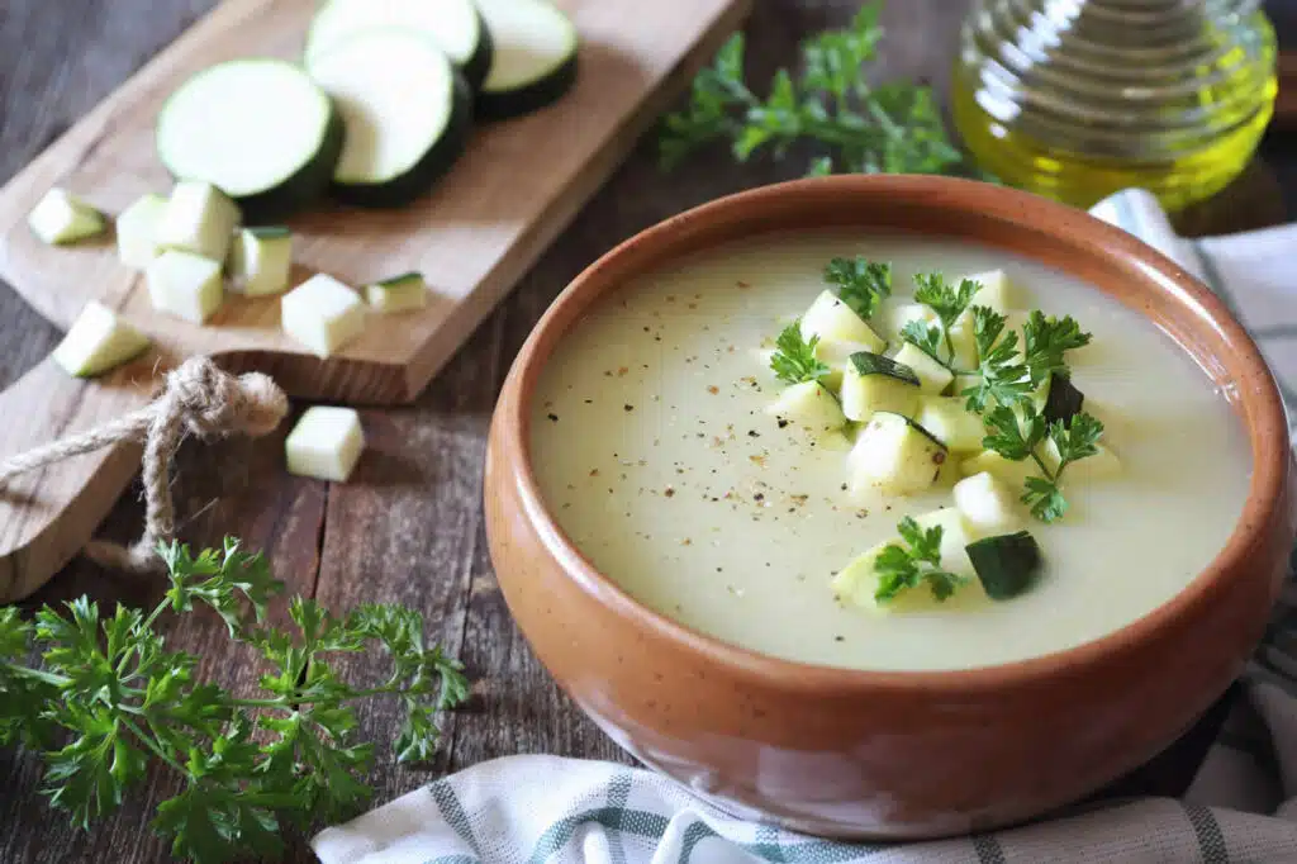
Can you tell how far the fresh herb bunch near (1011,383) is from the camera? Reply in plain English. 459 millimeters.
Can you tell how far the surface at (1126,115) is from the camera? Reply in plain English. 624 millimeters.
Can you tell how far the parsley sprig near (913,563) is from the camera? Reply in plain English. 430 millimeters.
Can you tell how far the zucchini cube on board near (98,342) is from the camera? Reply in plain English. 572 millimeters.
Can you tell how far the zucchini slice near (252,136) is from the camera? Reply in plain English. 634 millimeters.
Can you tell how far the surface at (228,208) is from the camera? Reply in plain English. 619 millimeters.
For this image, determine the depth of the surface at (1238,636). Reply in plain English. About 436 millimeters from the camera.
